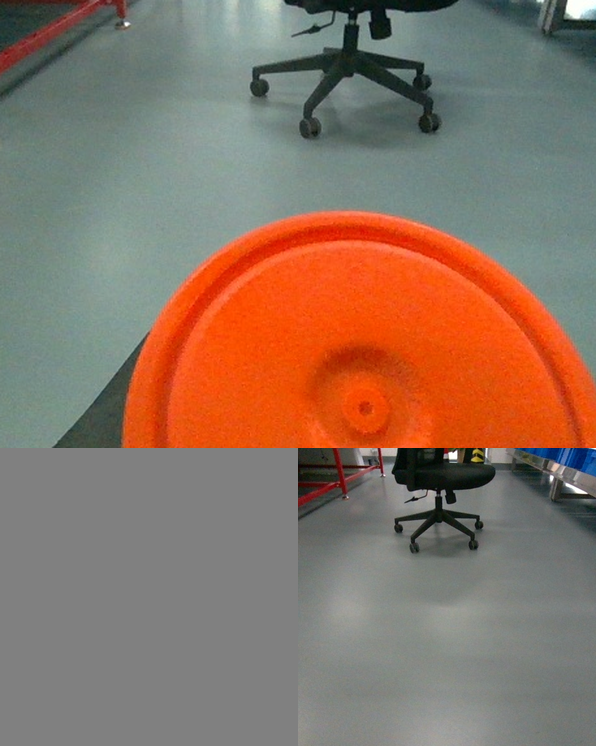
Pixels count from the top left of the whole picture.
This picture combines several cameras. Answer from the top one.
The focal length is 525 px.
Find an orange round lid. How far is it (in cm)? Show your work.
Pixel: (371, 374)
Edge pixels: (141, 354), (577, 354)
Size in the image = 577 - 141 = 436 px
Real size: about 5.7 cm
Depth = focal length * real size / size in the image = 525 * 5.7 / 436 = 6.9 cm
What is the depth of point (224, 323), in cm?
6.9
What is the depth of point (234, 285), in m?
0.07
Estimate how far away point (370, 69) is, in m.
1.68
